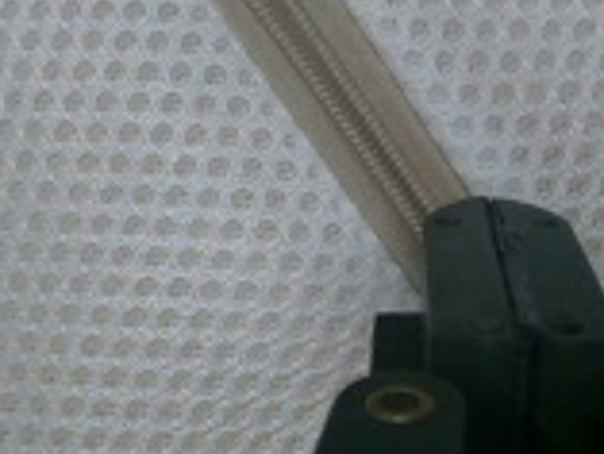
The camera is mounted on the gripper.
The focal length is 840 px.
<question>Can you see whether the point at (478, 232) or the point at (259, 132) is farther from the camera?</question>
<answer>the point at (259, 132)</answer>
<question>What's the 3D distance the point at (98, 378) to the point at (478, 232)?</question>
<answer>2.4 inches</answer>
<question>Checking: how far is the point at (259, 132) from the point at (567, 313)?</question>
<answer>2.4 inches</answer>
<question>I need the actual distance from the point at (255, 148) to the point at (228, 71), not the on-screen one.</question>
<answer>0.5 inches</answer>
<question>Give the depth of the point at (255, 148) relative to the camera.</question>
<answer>4.7 inches</answer>
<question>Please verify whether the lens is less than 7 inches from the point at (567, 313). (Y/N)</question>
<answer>Y</answer>
